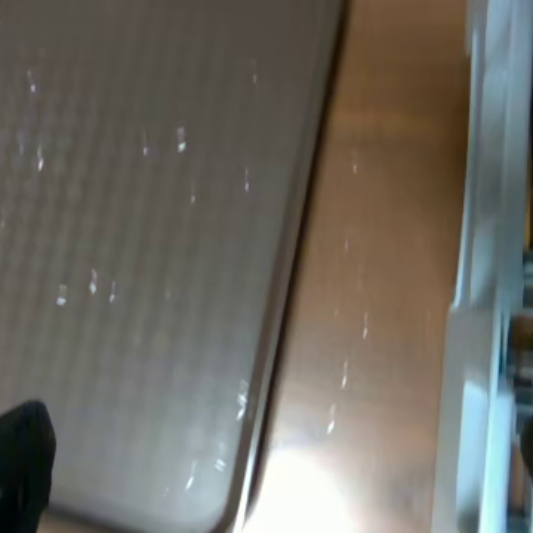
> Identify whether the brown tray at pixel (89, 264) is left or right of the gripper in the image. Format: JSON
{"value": "left"}
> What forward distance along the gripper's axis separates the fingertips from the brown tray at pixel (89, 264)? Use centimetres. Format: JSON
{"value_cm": 22.7}
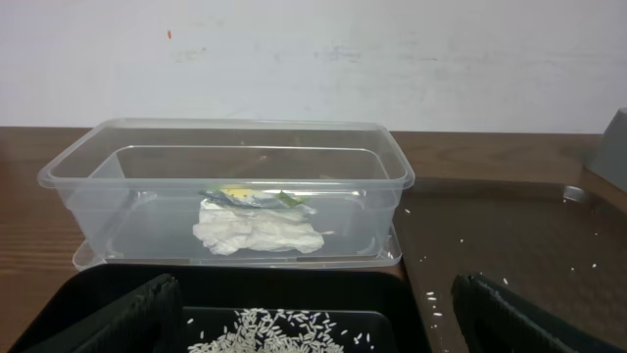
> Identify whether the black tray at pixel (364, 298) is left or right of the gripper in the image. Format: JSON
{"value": "right"}
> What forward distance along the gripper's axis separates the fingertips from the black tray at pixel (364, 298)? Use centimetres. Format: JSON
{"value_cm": 13.0}
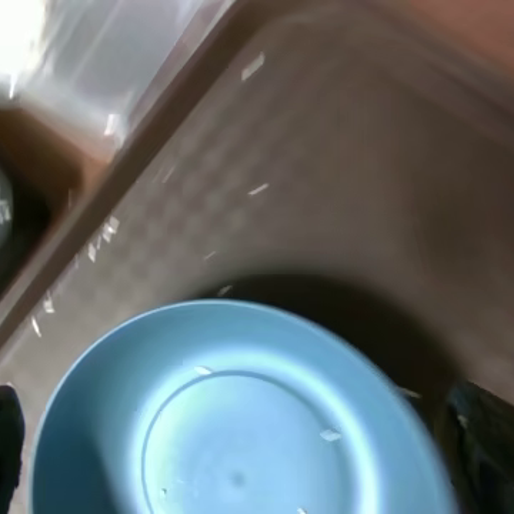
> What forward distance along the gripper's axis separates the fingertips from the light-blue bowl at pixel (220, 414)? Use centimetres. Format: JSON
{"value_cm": 12.9}
